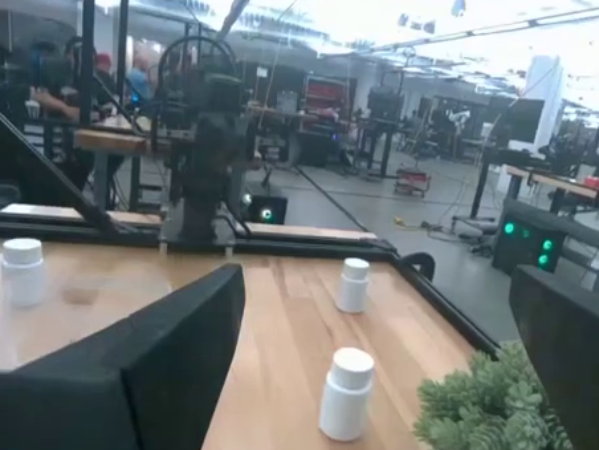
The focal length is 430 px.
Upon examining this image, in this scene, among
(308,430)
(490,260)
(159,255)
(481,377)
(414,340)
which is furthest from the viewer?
(490,260)

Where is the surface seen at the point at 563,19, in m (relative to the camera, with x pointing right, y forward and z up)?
(2.895, 4.392, 2.252)

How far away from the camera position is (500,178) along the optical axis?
4920 mm

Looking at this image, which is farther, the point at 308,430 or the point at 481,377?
the point at 308,430

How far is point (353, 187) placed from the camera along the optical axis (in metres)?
5.445

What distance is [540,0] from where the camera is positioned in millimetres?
4460

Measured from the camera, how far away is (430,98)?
5.298 metres

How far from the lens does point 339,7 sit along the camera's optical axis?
4.987m

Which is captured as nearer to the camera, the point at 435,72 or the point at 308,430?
the point at 308,430

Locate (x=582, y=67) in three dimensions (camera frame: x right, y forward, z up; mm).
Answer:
(3077, 4354, 1717)

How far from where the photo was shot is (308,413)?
393mm

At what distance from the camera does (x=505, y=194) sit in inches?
170.33

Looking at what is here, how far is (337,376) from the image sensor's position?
36.3 cm

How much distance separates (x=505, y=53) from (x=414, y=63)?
3.543 ft

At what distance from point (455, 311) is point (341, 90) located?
505.5cm

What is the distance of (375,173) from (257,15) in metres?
2.370

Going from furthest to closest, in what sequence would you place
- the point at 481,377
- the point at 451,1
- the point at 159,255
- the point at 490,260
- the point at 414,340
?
the point at 451,1 → the point at 490,260 → the point at 159,255 → the point at 414,340 → the point at 481,377

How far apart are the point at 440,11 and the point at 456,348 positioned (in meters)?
5.409

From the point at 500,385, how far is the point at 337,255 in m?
0.551

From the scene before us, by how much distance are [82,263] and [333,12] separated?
200.85 inches

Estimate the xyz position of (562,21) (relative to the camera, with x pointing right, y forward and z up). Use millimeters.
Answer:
(2898, 4421, 2237)

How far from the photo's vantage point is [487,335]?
22.18 inches

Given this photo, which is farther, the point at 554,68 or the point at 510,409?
the point at 554,68
